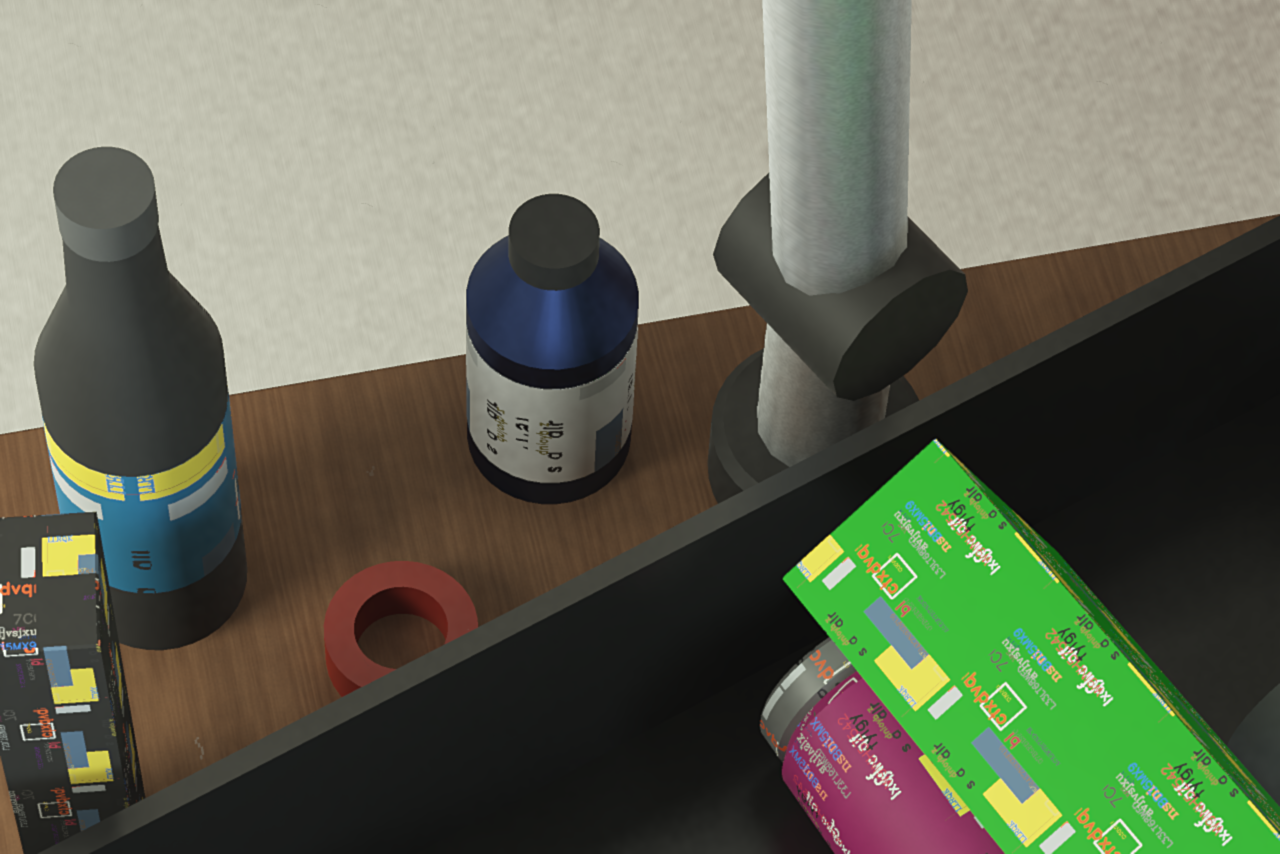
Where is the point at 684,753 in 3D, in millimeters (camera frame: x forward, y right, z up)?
(1298, 15, -110)

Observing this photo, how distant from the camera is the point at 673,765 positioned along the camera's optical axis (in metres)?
1.29

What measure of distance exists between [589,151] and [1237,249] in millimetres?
1118

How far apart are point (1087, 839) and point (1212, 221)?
131.9 centimetres

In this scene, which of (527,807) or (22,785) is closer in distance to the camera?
(22,785)

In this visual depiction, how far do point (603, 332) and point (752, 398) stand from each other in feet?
0.27

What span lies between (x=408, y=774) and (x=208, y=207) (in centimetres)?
114.9

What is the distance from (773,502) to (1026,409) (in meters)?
0.10

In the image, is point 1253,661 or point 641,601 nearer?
point 641,601

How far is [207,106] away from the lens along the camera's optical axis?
93.30 inches

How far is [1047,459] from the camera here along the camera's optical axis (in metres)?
1.31

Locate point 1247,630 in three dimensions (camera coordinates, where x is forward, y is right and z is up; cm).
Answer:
(133.0, 21.1, -7.1)

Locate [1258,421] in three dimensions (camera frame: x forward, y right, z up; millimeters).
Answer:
(1376, 222, 2)

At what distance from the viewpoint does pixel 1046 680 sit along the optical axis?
1.09 meters

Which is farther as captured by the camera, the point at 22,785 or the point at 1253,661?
the point at 1253,661

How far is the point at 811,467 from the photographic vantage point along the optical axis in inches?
48.11

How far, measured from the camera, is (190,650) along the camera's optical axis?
1316 millimetres

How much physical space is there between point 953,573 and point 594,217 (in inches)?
8.28

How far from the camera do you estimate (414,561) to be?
1337mm

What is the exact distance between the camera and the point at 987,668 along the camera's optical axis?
3.622ft

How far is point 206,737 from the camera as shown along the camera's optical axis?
4.260 feet
